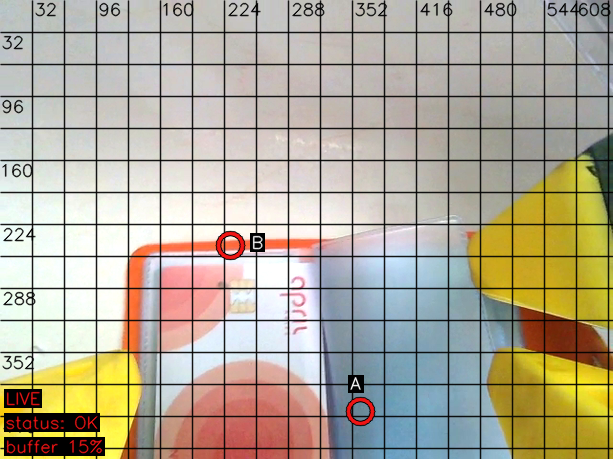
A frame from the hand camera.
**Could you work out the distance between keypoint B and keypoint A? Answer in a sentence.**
Keypoint B and keypoint A are 7.4 centimetres apart.

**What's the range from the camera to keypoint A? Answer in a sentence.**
The picture puts keypoint A at a depth of 12.8 centimetres.

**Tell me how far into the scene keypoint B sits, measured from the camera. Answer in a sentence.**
Keypoint B lies at roughly 14.2 centimetres from the camera.

